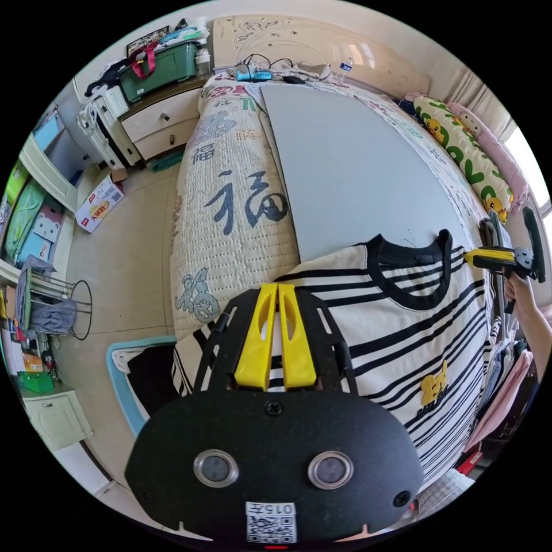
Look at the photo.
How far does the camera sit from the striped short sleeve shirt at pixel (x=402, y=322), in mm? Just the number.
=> 157
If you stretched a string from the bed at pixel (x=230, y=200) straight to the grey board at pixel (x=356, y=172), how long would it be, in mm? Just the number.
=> 210
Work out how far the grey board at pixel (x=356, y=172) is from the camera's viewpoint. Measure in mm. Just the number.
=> 216
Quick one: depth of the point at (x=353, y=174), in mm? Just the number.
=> 214
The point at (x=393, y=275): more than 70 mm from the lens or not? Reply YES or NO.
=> YES
